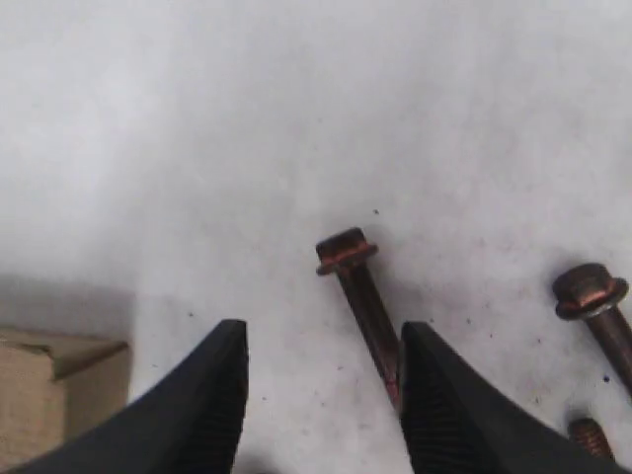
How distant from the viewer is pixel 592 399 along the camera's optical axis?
155mm

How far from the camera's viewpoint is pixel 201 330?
0.171 m

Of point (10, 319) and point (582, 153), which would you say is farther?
point (10, 319)

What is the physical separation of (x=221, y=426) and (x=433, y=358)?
0.043 m

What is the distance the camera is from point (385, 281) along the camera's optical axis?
0.536 feet

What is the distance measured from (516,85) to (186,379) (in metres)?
0.134

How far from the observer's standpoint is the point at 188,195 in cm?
17.3

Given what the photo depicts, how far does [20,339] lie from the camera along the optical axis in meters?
0.158

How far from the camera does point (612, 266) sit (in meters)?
0.155

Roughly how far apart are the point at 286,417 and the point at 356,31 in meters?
0.133

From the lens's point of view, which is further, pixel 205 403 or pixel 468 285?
pixel 468 285

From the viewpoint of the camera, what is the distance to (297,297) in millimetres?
167

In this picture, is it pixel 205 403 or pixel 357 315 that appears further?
pixel 357 315

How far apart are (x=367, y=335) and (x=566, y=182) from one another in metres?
0.080

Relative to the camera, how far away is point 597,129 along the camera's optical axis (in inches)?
6.13

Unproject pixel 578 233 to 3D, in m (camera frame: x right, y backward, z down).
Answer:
(0.083, -0.156, 0.006)

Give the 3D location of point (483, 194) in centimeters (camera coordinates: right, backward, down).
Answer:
(5.4, -16.0, -0.7)

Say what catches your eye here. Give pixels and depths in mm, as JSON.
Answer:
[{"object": "bolt", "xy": [366, 305], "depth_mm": 154}]
